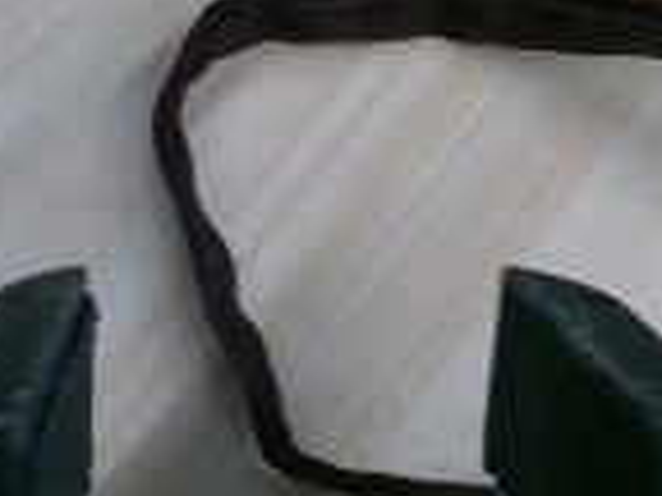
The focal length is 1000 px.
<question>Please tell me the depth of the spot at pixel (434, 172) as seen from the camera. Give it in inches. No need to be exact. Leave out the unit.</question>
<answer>6</answer>
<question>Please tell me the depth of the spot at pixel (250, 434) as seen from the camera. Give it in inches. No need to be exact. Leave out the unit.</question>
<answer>5</answer>
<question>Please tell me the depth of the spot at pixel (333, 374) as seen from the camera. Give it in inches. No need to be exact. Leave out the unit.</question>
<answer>6</answer>
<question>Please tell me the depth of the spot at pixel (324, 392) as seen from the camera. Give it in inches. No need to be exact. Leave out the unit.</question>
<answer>6</answer>
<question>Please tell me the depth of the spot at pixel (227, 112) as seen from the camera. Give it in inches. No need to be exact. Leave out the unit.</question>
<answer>6</answer>
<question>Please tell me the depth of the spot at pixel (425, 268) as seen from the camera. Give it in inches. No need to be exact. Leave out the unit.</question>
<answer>6</answer>
